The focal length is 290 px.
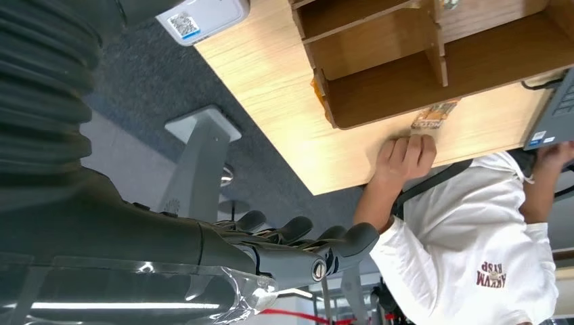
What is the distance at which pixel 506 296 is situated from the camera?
2.203ft

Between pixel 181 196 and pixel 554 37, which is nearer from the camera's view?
pixel 554 37

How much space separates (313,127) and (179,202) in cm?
97.7

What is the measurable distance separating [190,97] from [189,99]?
0.016 m

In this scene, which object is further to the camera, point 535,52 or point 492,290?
point 492,290

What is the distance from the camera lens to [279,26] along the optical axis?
1.073ft

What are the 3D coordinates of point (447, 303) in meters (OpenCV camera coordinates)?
(0.378, 0.324, 0.679)

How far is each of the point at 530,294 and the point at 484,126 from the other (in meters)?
0.463

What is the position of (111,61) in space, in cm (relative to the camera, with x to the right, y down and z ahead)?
(-74.2, -44.5, 122.6)

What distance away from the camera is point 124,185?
212.0 centimetres

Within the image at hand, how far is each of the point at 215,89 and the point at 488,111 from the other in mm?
1160

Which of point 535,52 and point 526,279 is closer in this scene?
point 535,52

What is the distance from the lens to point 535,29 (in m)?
0.237

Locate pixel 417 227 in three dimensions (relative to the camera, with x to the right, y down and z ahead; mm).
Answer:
(373, 175, 822)

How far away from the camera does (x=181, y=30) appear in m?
0.290

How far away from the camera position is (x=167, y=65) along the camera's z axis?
1.252 metres

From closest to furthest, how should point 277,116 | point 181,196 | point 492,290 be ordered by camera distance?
point 277,116 < point 492,290 < point 181,196

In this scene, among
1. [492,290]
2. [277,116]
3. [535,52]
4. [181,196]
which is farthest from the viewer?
[181,196]

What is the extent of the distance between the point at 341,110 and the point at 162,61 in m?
1.189

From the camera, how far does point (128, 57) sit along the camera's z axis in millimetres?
1209

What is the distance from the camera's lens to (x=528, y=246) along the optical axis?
2.350 feet

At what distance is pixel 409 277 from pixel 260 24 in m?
0.627

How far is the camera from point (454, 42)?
0.855ft
